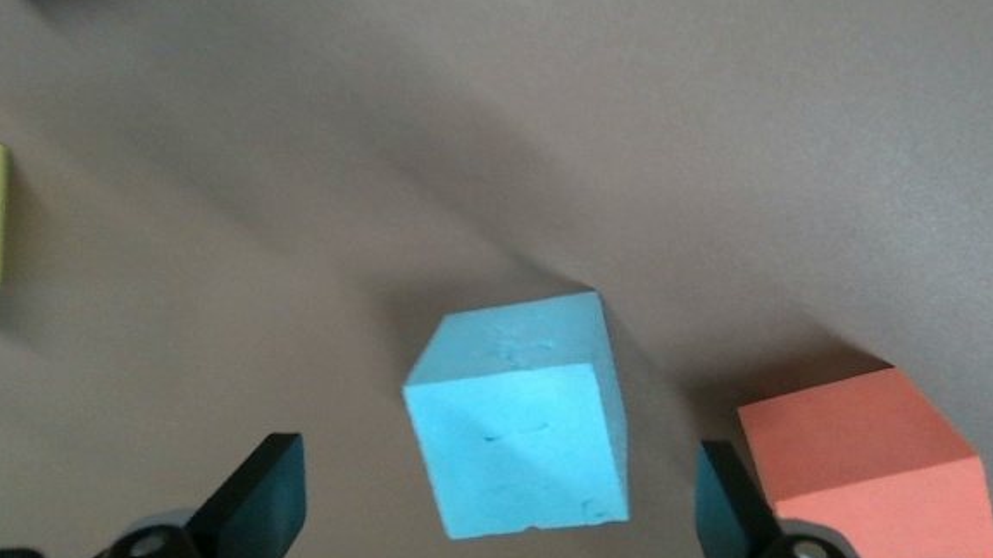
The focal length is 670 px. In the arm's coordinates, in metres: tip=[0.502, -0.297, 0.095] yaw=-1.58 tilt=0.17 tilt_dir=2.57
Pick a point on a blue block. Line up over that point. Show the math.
Blue block: at (512, 398)
Spot straight below the gripper: (522, 389)
Gap right in the image ≈ -0.004 m
Gap up in the image ≈ -0.004 m
Image right, in the arm's axes = (cos(yaw), sin(yaw)) = (cos(-1.58), sin(-1.58)) = (-0.009, -1.000)
Image up, in the arm's axes = (-sin(yaw), cos(yaw)) = (1.000, -0.009)
Move = gap right × image right + gap up × image up = -0.004 × (-0.009, -1.000) + (-0.004) × (1.000, -0.009) = (-0.004, 0.004) m
Goal = tip + move = (0.502, -0.297) + (-0.004, 0.004) = (0.498, -0.293) m
Length of the move = √((-0.004)² + 0.004²) = 0.006 m
Lined up before the move (within 0.02 m)? 0.006 < 0.02, so yes
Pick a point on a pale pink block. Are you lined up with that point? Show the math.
Pale pink block: at (857, 455)
Spot straight below the gripper: (522, 389)
Gap right in the image ≈ 0.107 m
Gap up in the image ≈ -0.027 m
Image right, in the arm's axes = (cos(yaw), sin(yaw)) = (cos(-1.58), sin(-1.58)) = (-0.009, -1.000)
Image up, in the arm's axes = (-sin(yaw), cos(yaw)) = (1.000, -0.009)
Move = gap right × image right + gap up × image up = 0.107 × (-0.009, -1.000) + (-0.027) × (1.000, -0.009) = (-0.028, -0.107) m
Goal = tip + move = (0.502, -0.297) + (-0.028, -0.107) = (0.474, -0.404) m
Length of the move = √((-0.028)² + (-0.107)²) = 0.111 m
Lined up (within 0.02 m)? 0.111 ≥ 0.02, so no
